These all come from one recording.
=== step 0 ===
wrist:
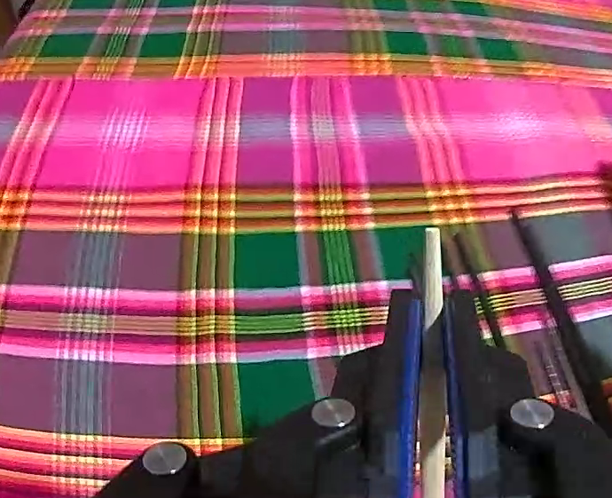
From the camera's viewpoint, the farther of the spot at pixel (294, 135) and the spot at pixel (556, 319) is the spot at pixel (294, 135).
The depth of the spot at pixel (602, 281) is 11.3 inches.
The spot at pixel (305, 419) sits 3.3 inches from the camera.
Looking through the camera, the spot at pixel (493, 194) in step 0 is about 12.8 inches away.
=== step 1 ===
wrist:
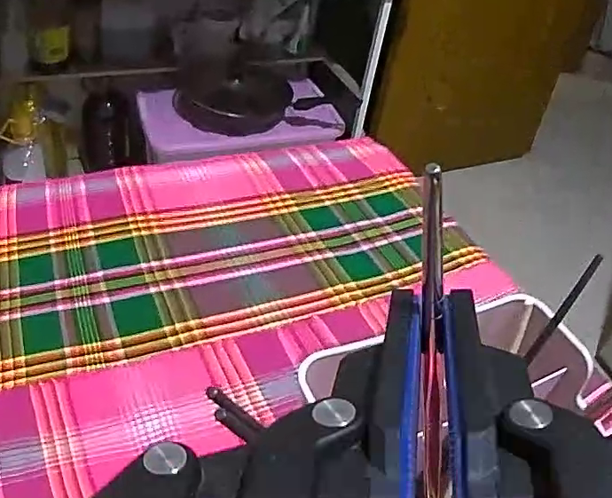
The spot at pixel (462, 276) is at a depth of 19.9 inches.
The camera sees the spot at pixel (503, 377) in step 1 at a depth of 3.5 inches.
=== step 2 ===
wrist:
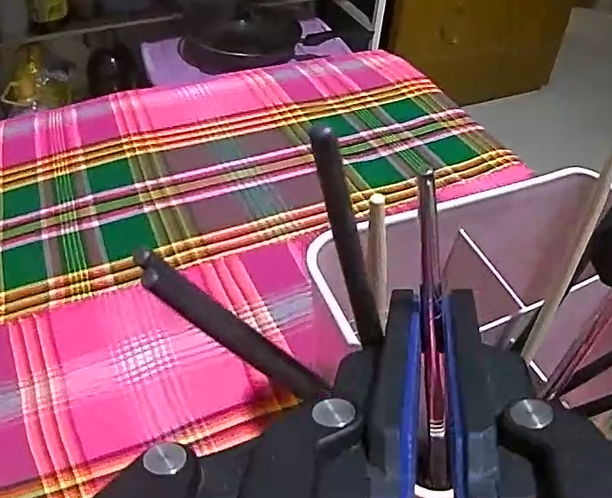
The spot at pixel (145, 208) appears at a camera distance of 15.7 inches.
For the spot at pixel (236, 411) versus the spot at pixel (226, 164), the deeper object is the spot at pixel (226, 164).
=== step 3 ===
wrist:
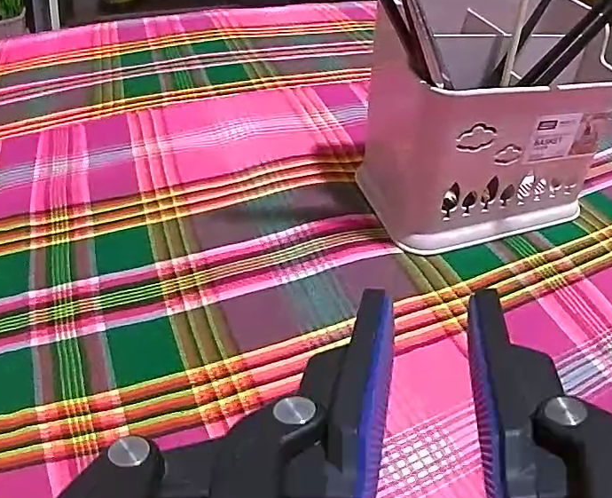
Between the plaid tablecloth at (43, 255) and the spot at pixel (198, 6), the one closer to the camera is the plaid tablecloth at (43, 255).
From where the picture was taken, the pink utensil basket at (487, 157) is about 11.7 inches away.
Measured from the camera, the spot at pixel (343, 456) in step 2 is 3.2 inches away.
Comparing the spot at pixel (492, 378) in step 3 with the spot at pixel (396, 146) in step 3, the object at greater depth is the spot at pixel (396, 146) in step 3.
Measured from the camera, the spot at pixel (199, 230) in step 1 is 20.3 inches away.
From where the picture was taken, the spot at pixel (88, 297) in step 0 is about 10.6 inches away.
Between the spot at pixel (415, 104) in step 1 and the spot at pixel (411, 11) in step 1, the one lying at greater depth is the spot at pixel (415, 104) in step 1.
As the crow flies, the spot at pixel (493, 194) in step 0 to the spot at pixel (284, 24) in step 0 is 8.9 inches.
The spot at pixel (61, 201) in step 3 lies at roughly 13.8 inches from the camera.
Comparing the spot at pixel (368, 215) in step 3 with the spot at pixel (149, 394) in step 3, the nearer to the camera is the spot at pixel (149, 394) in step 3.
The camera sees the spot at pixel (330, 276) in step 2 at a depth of 8.0 inches.
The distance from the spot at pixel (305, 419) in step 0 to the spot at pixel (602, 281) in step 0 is 10.5 inches.
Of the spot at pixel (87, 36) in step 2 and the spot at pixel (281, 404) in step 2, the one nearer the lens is the spot at pixel (281, 404) in step 2.
